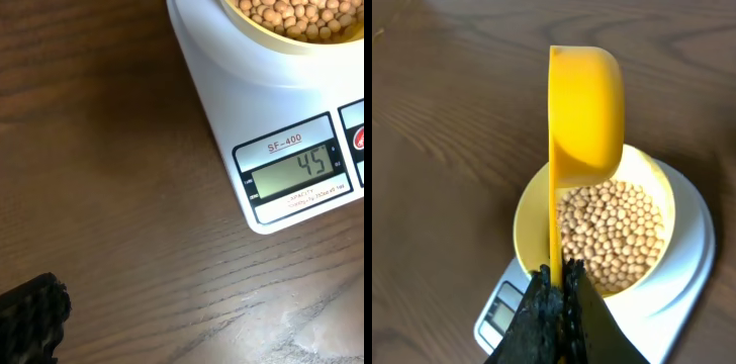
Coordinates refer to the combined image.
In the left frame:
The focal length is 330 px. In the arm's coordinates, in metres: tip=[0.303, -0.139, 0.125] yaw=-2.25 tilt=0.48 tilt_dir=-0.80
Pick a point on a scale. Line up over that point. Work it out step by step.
Scale: pixel (200, 70)
Going straight down, the gripper lands at: (210, 235)
Error right in the image ≈ -0.008 m
Error up in the image ≈ 0.105 m
Image right, in the arm's axes = (cos(yaw), sin(yaw)) = (cos(-2.25), sin(-2.25)) = (-0.628, -0.778)
Image up, in the arm's axes = (-sin(yaw), cos(yaw)) = (0.778, -0.628)
Move = error right * image right + error up * image up = -0.008 * (-0.628, -0.778) + 0.105 * (0.778, -0.628) = (0.087, -0.060) m
Goal = tip + move = (0.303, -0.139) + (0.087, -0.060) = (0.390, -0.199) m
Distance to move = sqrt(0.087^2 + (-0.060)^2) = 0.106 m
Lined up to begin with (within 0.02 m)? 0.106 >= 0.02, so no
